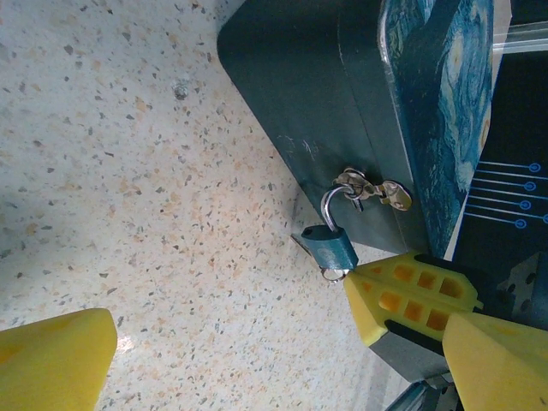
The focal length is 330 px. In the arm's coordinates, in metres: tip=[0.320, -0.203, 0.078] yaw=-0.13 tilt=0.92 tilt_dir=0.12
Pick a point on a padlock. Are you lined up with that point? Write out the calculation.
Padlock: pixel (330, 247)
Spot straight below the gripper: (147, 262)
Offset right in the picture ≈ 0.082 m
Offset up in the picture ≈ -0.009 m (as if seen from straight overhead; perspective puts the point's pixel above the landing spot)
Picture right, in the arm's axes = (cos(yaw), sin(yaw)) = (cos(-0.13), sin(-0.13)) = (0.992, -0.130)
Picture up, in the arm's axes = (-sin(yaw), cos(yaw)) = (0.130, 0.992)
Move = offset right * picture right + offset up * picture up = 0.082 * (0.992, -0.130) + (-0.009) * (0.130, 0.992) = (0.080, -0.020) m
New position = tip + move = (0.320, -0.203) + (0.080, -0.020) = (0.400, -0.223) m
Distance to move = sqrt(0.080^2 + (-0.020)^2) = 0.082 m
Lined up (within 0.02 m)? 0.082 >= 0.02, so no
